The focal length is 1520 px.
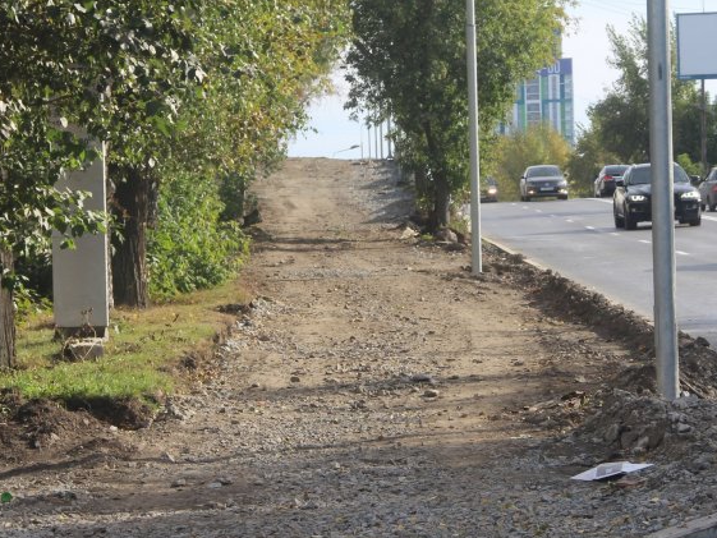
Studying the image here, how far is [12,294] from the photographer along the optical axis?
13.9 meters

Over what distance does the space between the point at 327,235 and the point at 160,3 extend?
95.3 ft

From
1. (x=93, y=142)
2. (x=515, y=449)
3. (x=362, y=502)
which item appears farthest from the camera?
(x=93, y=142)

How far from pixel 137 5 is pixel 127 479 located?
3911 millimetres

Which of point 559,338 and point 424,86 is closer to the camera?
point 559,338

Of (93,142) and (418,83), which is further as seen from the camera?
(418,83)

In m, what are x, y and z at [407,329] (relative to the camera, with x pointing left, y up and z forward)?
(-0.63, -0.78, 19.78)

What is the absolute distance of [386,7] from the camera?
35.8 meters

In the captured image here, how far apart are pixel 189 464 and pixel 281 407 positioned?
2.66 m

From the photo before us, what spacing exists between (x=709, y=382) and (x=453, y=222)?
90.6ft

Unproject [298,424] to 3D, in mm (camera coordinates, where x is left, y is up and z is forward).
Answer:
(496, -1288, 12519)

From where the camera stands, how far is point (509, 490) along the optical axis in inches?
374

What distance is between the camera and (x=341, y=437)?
1181cm

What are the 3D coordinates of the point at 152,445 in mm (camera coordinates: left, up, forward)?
(1573, -1348, 11569)

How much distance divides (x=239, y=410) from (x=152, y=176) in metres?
7.94

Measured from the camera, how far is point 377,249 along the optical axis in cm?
3565

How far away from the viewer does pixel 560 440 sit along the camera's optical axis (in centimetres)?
1112

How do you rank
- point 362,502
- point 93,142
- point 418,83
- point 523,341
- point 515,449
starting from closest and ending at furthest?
point 362,502 → point 515,449 → point 93,142 → point 523,341 → point 418,83

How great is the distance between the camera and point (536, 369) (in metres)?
15.6

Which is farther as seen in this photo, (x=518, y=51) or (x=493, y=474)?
(x=518, y=51)

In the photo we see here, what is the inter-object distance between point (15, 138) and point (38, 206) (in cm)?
58

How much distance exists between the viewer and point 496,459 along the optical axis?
35.1 feet

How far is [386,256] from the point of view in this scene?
110 feet
